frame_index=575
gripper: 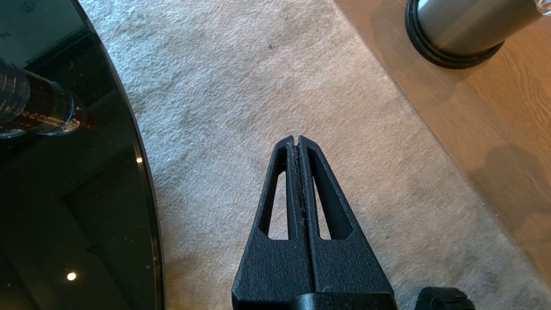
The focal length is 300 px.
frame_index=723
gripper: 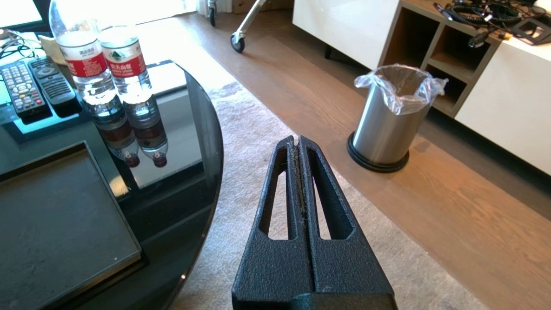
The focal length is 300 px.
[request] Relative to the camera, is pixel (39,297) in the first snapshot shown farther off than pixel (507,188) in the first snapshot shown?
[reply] No
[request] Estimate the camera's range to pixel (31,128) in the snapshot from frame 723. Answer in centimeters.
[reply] 52.4
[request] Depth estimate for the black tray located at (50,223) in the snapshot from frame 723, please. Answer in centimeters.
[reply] 39.1
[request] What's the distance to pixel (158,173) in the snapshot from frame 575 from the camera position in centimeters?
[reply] 64.8
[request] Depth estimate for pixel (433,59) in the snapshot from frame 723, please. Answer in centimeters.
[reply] 111.8
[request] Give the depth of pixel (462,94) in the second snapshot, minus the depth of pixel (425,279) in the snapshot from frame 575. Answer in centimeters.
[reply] 43.3
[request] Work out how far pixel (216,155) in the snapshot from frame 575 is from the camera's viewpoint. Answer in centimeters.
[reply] 66.2
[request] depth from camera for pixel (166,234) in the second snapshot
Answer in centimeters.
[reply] 38.9
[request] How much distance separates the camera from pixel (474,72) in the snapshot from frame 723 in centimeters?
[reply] 101.5
